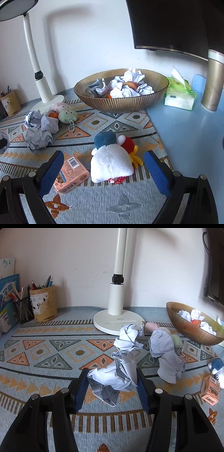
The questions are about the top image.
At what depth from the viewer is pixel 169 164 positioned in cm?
14.2

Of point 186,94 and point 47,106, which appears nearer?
point 186,94

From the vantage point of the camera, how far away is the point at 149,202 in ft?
0.322

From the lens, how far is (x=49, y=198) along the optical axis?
0.103 m

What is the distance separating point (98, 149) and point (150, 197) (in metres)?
0.109

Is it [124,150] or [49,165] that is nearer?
[49,165]

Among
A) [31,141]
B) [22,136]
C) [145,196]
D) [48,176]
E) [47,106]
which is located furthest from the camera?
[47,106]

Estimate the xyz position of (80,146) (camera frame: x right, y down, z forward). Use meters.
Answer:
(-0.062, 0.068, 0.197)

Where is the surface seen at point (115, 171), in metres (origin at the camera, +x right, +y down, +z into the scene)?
(0.005, 0.076, 0.122)

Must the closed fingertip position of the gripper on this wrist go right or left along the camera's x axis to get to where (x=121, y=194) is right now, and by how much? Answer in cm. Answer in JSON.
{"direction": "right", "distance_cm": 2.6}

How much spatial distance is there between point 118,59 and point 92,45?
0.120m

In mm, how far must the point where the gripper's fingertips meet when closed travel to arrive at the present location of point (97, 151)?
30

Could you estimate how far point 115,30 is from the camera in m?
0.328

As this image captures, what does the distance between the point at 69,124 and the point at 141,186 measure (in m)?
0.220

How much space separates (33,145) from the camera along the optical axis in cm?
16.7

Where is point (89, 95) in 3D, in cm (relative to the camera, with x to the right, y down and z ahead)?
(-6.7, -5.0, 31.4)

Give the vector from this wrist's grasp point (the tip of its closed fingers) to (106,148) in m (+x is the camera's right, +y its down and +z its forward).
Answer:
(0.002, 0.003, 0.018)

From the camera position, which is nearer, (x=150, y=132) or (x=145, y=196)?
(x=145, y=196)

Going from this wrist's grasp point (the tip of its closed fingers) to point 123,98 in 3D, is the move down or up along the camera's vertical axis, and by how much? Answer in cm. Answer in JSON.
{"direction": "up", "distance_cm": 7.3}

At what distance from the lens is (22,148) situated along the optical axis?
7.62 inches

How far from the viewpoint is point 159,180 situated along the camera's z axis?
0.068m

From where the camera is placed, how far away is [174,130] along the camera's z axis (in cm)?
20.5

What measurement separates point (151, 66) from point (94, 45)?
0.252 metres

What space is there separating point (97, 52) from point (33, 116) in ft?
1.068

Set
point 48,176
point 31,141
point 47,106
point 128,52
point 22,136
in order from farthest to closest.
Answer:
1. point 128,52
2. point 47,106
3. point 22,136
4. point 31,141
5. point 48,176

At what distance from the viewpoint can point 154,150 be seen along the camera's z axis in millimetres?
172

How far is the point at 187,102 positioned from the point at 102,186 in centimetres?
30.5
